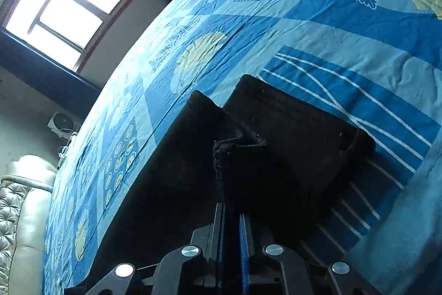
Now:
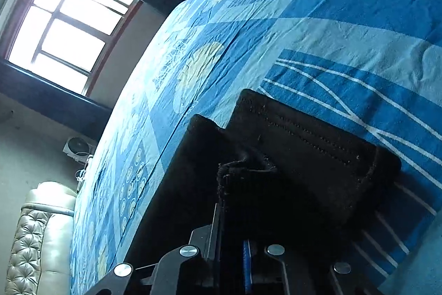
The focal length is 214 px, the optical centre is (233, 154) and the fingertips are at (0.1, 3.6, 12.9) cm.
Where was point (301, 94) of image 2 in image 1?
[295, 84]
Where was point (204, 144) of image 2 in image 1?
[201, 120]
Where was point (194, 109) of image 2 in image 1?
[192, 90]
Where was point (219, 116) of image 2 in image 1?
[217, 97]
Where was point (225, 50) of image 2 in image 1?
[228, 40]
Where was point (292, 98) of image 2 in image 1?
[287, 87]
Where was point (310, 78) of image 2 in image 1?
[304, 72]
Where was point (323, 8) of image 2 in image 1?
[324, 14]
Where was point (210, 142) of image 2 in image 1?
[206, 119]
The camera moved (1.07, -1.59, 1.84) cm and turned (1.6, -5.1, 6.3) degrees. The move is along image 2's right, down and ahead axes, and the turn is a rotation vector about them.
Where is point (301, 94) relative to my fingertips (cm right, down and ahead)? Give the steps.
Match in image 1: (295, 84)
Lens distortion: too large to triangulate
Depth ≈ 14.1 cm
Right of the camera ≈ 4.8 cm
Down from the camera ≈ -4.2 cm
From the fingertips = (right, down, depth) − fingertips = (4.8, -4.2, 14.1) − (0.1, 3.6, 12.9) = (4.7, -7.8, 1.2) cm
If I closed now, would that point be between the fingertips? no
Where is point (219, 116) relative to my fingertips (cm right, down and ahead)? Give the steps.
Match in image 1: (217, 97)
Lens distortion: small
Corrected for the turn = (217, 97) rotated by (-1.6, 5.1, -6.3) degrees = (230, 105)
Shift in x = 230 − 219 = 11 px
Pixels from centre = 230 − 233 = -3 px
Depth = (focal length × move right − pixels from centre × move ahead) / shift = (214 × 1.07 − (-3) × 1.84) / 11 = (228.98 − (-5.52)) / 11 = 234.5 / 11 = 21.3 cm
Right of the camera = (x − centre x) × depth / focal length = (219 − 233) × 21.3 / 214 = -1.4 cm
Down from the camera = (y − centre y) × depth / focal length = (116 − 154) × 21.3 / 214 = -3.8 cm
From the fingertips = (right, down, depth) − fingertips = (-1.4, -3.8, 21.3) − (0.1, 3.6, 12.9) = (-1.5, -7.4, 8.4) cm
If I closed now, would that point be between the fingertips? no
